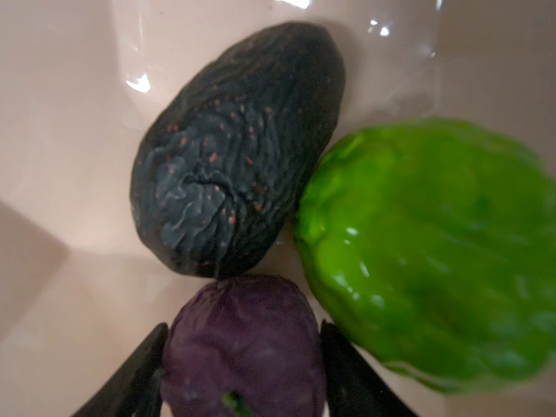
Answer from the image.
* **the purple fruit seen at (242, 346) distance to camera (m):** 0.067
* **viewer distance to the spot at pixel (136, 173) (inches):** 2.6
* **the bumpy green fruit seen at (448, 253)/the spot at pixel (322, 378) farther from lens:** spot at pixel (322, 378)
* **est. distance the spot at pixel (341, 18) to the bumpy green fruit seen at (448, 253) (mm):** 85
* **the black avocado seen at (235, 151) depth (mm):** 63
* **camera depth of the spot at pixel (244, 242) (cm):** 7.0
